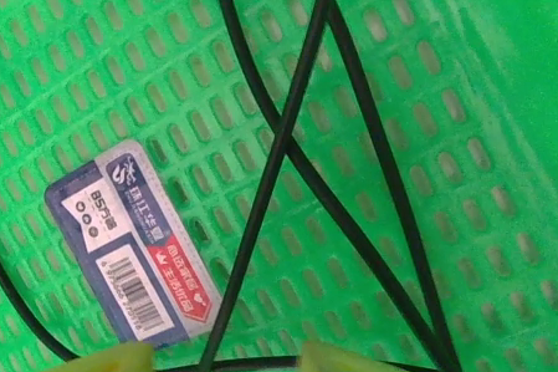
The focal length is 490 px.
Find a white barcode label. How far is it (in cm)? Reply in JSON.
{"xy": [146, 315], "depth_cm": 13.4}
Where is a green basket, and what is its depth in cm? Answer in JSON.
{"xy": [61, 35], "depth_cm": 12.7}
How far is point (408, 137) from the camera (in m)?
0.107
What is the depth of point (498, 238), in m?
0.105
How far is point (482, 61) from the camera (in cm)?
9.8
